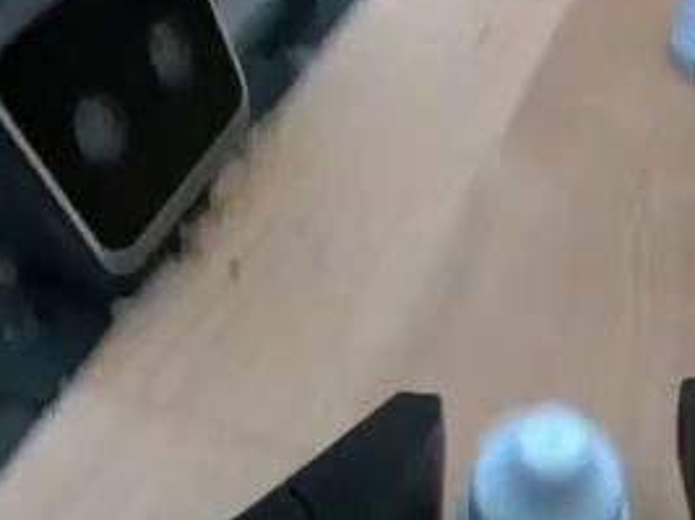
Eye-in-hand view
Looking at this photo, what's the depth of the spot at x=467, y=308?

About 5.3 inches.

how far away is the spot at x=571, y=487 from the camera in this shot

About 3.1 inches.

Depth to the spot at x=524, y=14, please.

About 7.0 inches.

